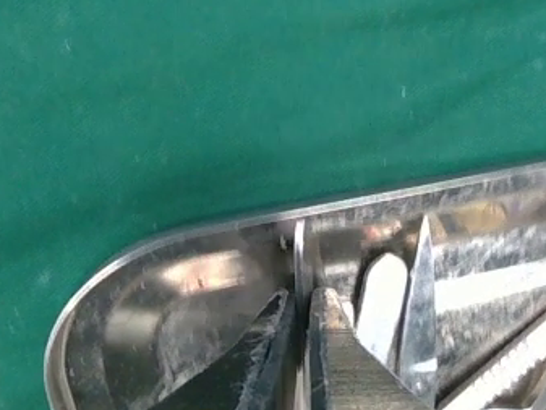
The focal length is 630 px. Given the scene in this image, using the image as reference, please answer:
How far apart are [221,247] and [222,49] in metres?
0.042

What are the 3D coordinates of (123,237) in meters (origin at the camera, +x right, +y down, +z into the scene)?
(-0.030, 0.007, 0.134)

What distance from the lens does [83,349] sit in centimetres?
14.3

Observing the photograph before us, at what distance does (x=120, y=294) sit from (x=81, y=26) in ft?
0.185

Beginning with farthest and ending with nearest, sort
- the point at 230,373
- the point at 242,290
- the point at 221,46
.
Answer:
the point at 242,290
the point at 221,46
the point at 230,373

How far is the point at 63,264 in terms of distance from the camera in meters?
0.134

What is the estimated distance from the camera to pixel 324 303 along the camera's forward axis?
0.135 metres

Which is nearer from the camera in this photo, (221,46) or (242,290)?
(221,46)

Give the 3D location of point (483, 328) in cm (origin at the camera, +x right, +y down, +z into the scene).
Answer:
(5.5, 3.2, 16.1)

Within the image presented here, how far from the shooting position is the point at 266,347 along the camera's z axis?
112 millimetres

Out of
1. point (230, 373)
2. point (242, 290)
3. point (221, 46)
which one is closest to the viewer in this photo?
point (230, 373)

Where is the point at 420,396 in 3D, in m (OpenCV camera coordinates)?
(0.020, 0.026, 0.083)

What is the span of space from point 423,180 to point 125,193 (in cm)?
6.4

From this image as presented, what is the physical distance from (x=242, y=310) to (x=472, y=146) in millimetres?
62

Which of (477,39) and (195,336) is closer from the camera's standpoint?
(477,39)

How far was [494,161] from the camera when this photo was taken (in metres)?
0.141

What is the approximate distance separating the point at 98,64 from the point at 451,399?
84 millimetres

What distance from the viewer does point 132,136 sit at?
12.6cm

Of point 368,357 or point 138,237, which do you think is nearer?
point 368,357

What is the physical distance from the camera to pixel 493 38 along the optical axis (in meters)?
0.128

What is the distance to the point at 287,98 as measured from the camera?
127mm

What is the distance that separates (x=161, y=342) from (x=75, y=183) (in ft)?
0.141

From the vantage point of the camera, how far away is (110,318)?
0.466ft
